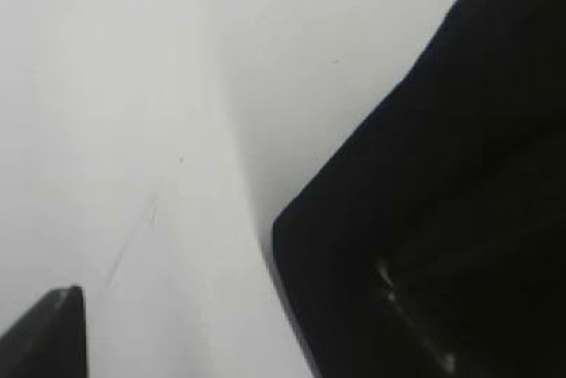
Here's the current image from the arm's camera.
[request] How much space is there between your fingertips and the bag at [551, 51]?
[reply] approx 3.5 inches
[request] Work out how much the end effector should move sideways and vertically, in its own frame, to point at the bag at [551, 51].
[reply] 2.6 inches to the right, 1.6 inches up
